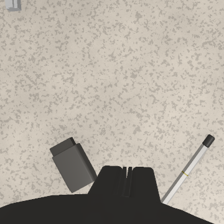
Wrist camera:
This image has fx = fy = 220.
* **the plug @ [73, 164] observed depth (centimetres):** 21.0
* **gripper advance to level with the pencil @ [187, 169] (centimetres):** 11.2
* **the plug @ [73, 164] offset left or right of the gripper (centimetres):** 6.1 to the left
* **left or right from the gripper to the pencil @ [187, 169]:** right
